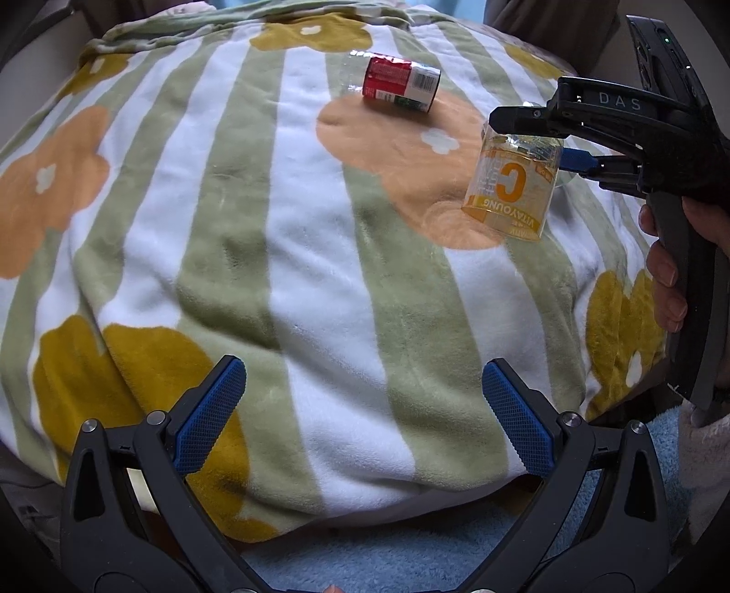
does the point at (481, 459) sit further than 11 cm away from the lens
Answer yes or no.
Yes.
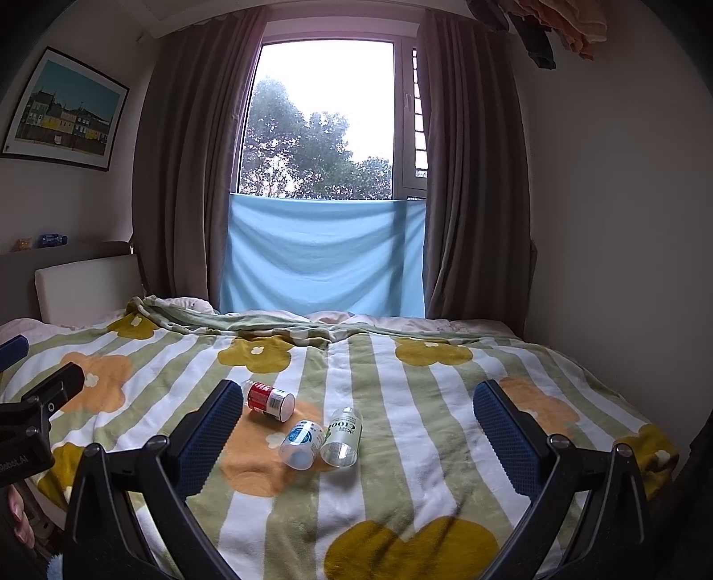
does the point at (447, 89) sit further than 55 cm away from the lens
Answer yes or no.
Yes.
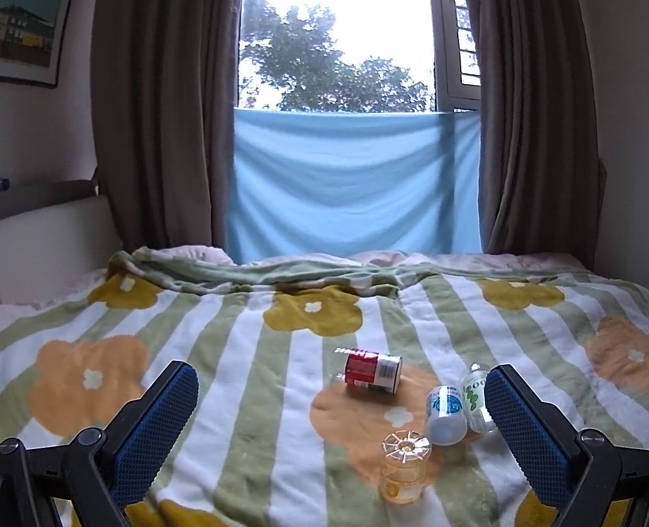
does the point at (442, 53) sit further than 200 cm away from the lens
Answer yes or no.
No.
